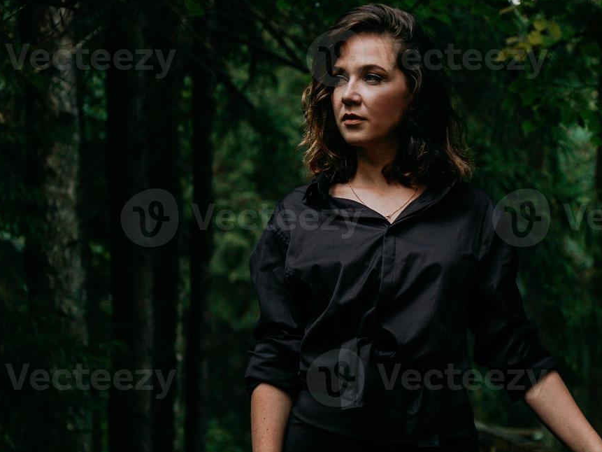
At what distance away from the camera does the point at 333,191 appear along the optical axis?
2590 mm

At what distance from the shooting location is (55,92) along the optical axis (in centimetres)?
605

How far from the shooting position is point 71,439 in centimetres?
540

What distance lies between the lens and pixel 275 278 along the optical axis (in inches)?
96.2

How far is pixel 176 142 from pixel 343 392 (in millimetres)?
6129

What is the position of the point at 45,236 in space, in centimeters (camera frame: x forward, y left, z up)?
(603, 156, -7)

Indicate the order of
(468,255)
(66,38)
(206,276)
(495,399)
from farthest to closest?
(495,399)
(206,276)
(66,38)
(468,255)

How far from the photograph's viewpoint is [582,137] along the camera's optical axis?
70.3 feet

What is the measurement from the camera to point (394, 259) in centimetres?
233

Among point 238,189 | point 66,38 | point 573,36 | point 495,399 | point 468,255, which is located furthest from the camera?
point 238,189

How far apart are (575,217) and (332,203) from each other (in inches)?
253

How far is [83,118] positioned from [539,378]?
5.73 meters

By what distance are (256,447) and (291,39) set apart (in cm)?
442

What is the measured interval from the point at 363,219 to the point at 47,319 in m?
3.32

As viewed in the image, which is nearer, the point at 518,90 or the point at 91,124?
the point at 518,90

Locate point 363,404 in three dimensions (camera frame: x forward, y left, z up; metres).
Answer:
(2.24, -0.15, -0.42)

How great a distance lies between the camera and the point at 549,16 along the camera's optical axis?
189 inches

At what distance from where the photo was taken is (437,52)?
261 centimetres

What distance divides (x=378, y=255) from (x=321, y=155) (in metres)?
0.45

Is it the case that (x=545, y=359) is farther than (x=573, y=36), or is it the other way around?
(x=573, y=36)

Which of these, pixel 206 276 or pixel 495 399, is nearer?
pixel 206 276

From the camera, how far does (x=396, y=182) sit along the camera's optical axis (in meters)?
2.55

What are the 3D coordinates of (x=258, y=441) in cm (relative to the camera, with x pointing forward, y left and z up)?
(234, 10, -52)
